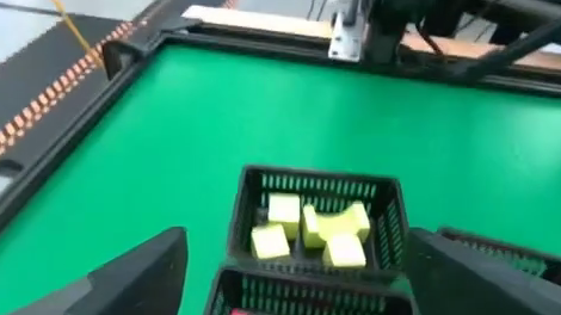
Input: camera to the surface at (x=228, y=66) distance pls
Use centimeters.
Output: Close to 63.0 cm.
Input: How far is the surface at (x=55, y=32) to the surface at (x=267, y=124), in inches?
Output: ~98.8 in
